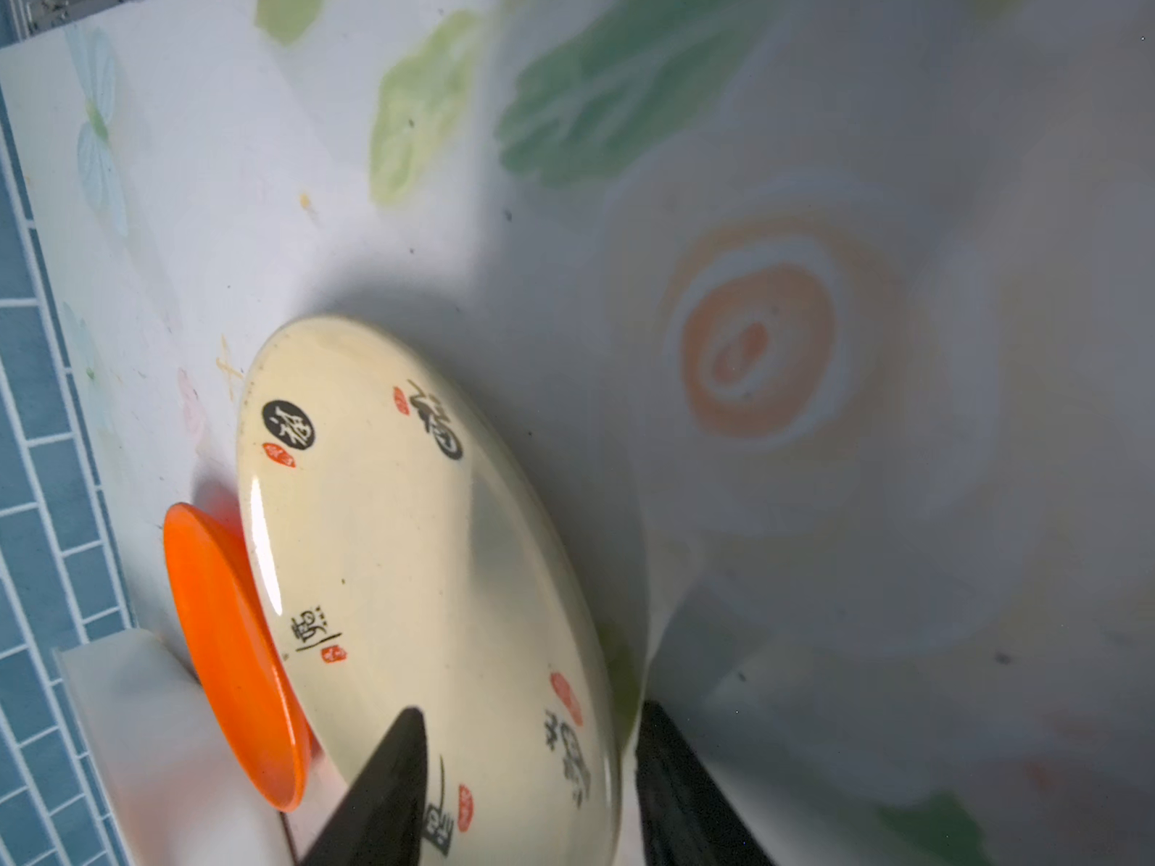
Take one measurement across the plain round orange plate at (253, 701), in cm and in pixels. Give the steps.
Actual size: about 14.7 cm
Opposite edges: (184, 504), (290, 810)
Size in the image = sqrt((290 - 184)^2 + (810 - 504)^2) = 324 px
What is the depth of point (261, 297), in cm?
16.9
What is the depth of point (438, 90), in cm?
9.6
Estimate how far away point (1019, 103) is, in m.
0.049
